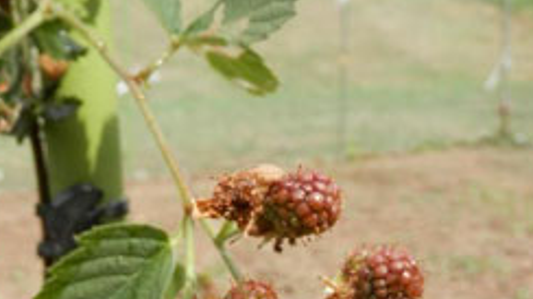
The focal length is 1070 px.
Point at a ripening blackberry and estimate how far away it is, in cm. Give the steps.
Location: (298, 206)
Endpoints: (254, 232), (337, 186)
Apparent size = √((337 − 254)² + (232 − 186)²) = 95 px
Physical size ≈ 1.9 cm
Distance from the camera = focal length × physical size ÷ apparent size = 1070 × 1.9 ÷ 95 = 21.4 cm
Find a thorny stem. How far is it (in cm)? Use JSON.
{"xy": [149, 123], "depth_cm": 25.4}
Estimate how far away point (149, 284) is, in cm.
23.1
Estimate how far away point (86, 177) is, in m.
0.344
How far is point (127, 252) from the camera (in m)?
0.234
